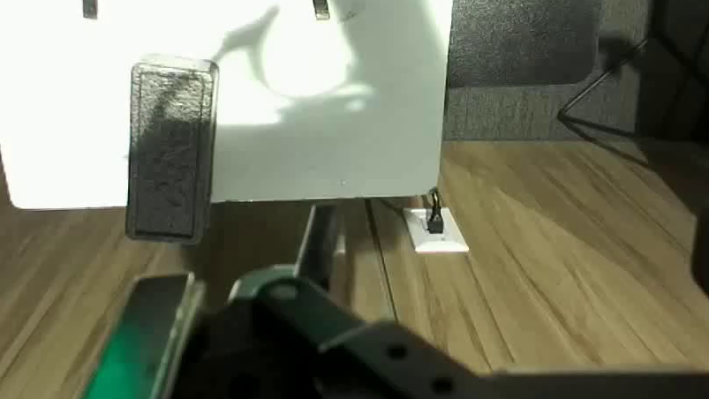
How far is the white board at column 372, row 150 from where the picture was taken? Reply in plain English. 18.2 in or so.
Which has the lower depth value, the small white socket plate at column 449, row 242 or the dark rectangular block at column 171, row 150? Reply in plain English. The dark rectangular block, I think.
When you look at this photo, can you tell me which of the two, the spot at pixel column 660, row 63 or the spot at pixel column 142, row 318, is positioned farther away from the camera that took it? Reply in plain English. Looks like the spot at pixel column 660, row 63.
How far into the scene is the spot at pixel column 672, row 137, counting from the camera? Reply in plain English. Its depth is about 53.9 in.
